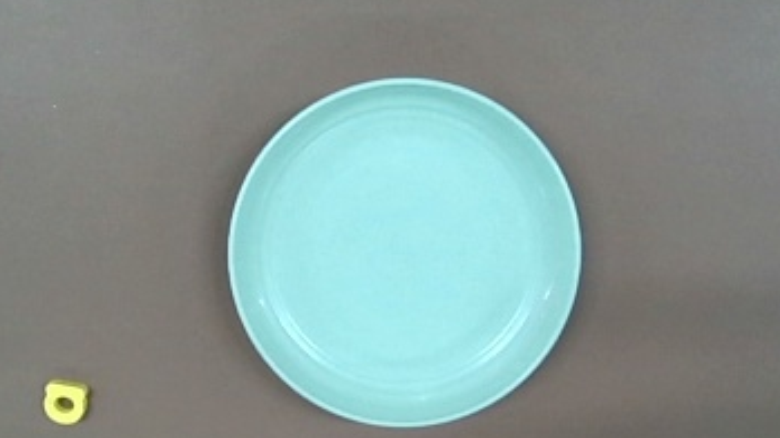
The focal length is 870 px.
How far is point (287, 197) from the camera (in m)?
0.495
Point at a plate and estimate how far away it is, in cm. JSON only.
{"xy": [403, 246], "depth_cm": 50.6}
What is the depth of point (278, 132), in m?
0.470
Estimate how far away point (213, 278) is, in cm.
51.5
